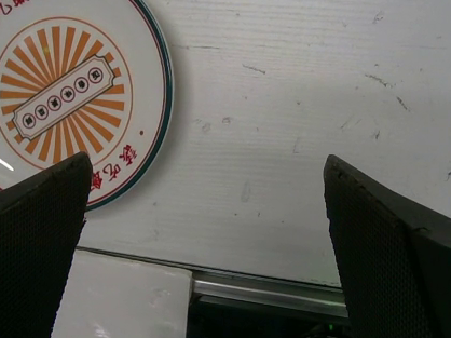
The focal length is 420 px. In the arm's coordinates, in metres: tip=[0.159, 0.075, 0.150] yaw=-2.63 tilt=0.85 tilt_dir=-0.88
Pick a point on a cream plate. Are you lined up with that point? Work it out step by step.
Cream plate: at (54, 67)
Spot straight below the gripper: (255, 129)
Gap right in the picture ≈ -0.145 m
Gap up in the picture ≈ 0.041 m
Picture right, in the arm's axes = (cos(yaw), sin(yaw)) = (cos(-2.63), sin(-2.63)) = (-0.872, -0.490)
Picture up, in the arm's axes = (-sin(yaw), cos(yaw)) = (0.490, -0.872)
Move = gap right * picture right + gap up * picture up = -0.145 * (-0.872, -0.490) + 0.041 * (0.490, -0.872) = (0.147, 0.035) m
Target = tip + move = (0.159, 0.075) + (0.147, 0.035) = (0.306, 0.110) m
Distance to move = sqrt(0.147^2 + 0.035^2) = 0.151 m
Lined up (within 0.02 m)? 0.151 >= 0.02, so no
